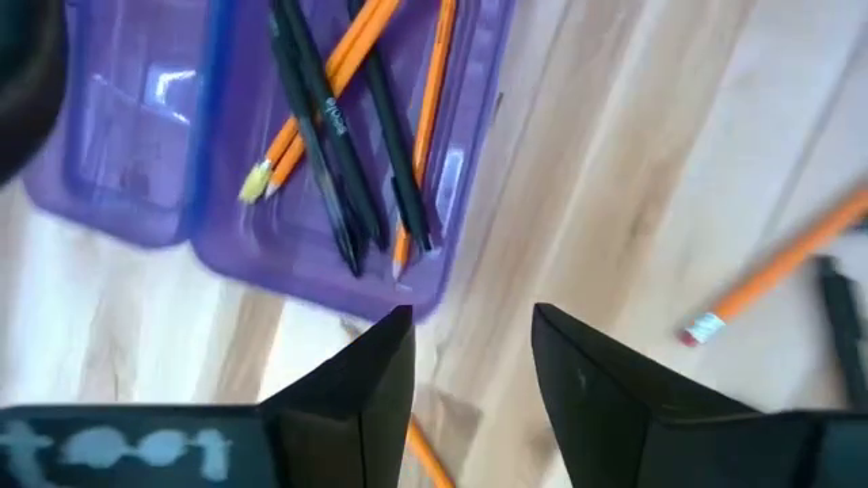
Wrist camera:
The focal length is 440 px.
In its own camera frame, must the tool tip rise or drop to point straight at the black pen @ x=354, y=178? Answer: up
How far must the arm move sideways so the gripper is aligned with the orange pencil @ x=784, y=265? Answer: 14.7 cm right
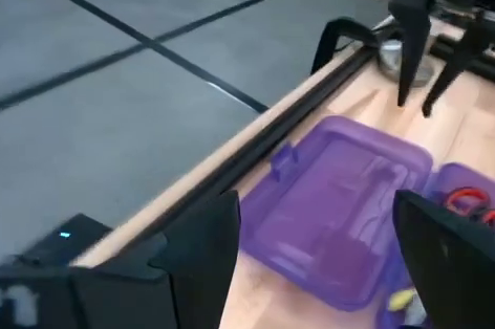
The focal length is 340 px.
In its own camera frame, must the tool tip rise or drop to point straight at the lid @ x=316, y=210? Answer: down
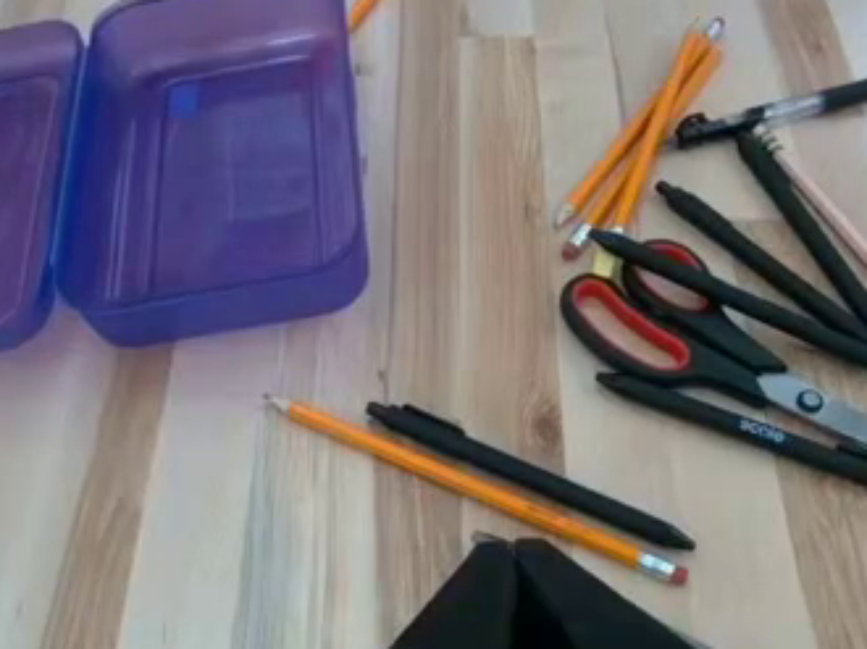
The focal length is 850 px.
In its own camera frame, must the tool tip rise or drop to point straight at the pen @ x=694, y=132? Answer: up
